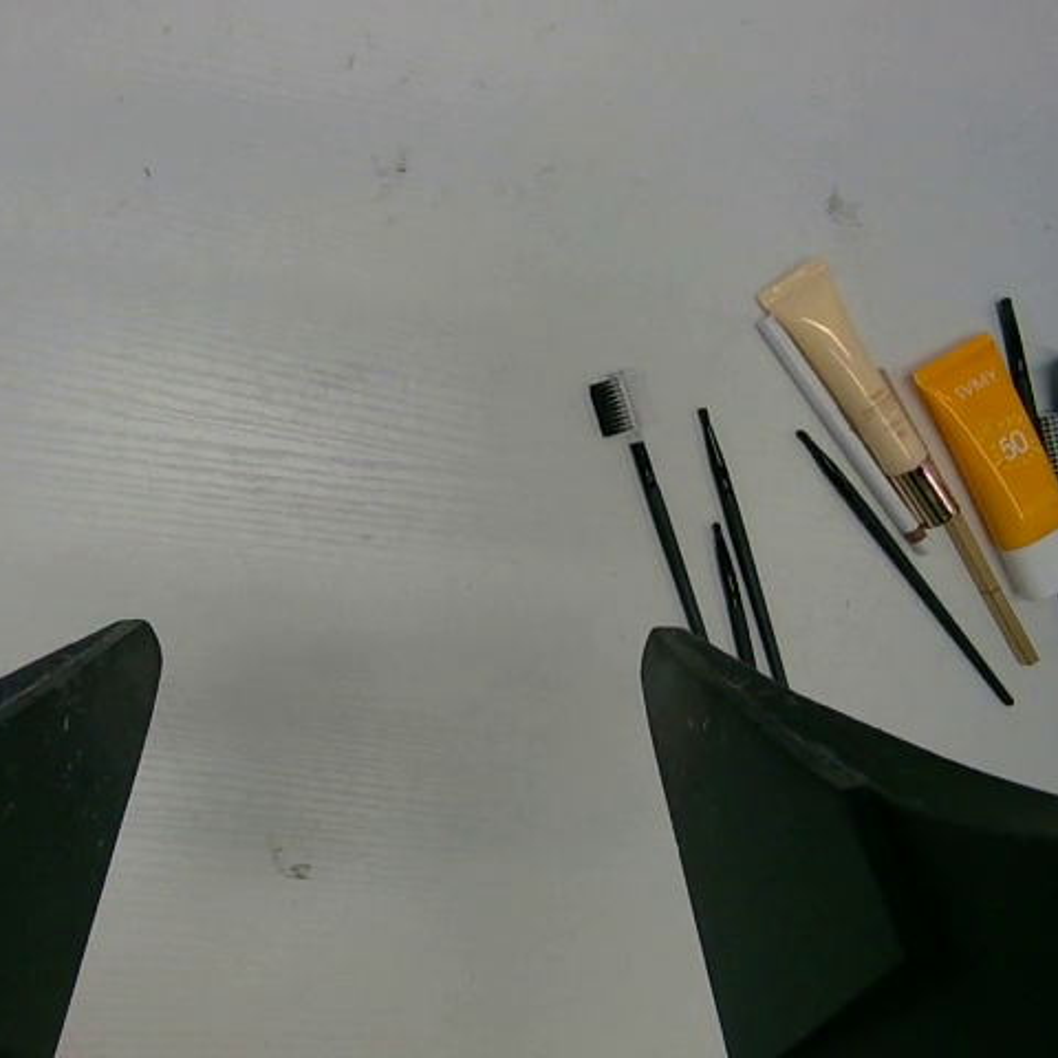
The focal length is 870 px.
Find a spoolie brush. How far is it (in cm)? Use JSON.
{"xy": [657, 508], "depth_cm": 35.1}
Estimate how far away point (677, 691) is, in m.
0.13
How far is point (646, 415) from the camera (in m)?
0.35
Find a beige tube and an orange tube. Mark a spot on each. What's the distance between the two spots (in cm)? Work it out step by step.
Beige tube: pixel (860, 397), depth: about 35.7 cm
Orange tube: pixel (997, 452), depth: about 36.6 cm
Difference across the image: about 6.7 cm
Depth difference = 36.6 - 35.7 = 0.9 cm
Total distance = sqrt(difference across the image^2 + depth difference^2) = sqrt(6.7^2 + 0.9^2) = 6.8 cm
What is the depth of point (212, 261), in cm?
32.0
